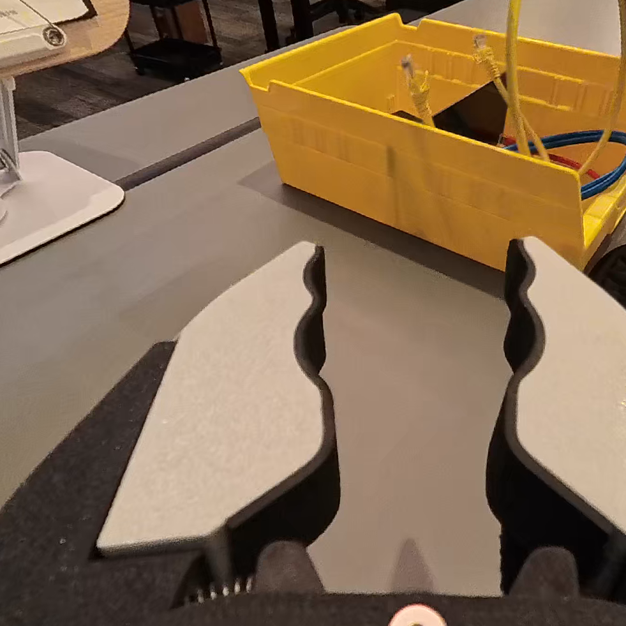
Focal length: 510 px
> The point at (306, 222): less than 20 cm from camera?
A. Yes
B. No
B.
> So how far away from us is the point at (272, 413) in this picture?
A. 5.1 cm
B. 8.2 cm
C. 3.1 cm
D. 1.9 cm
B.
> What is the distance between the camera and the point at (207, 320)?
A. 19.1 cm
B. 5.6 cm
C. 10.3 cm
C.
> how far away is the point at (444, 286) from the point at (207, 320)
A. 49.6 cm
B. 15.6 cm
C. 27.8 cm
D. 88.6 cm
C.
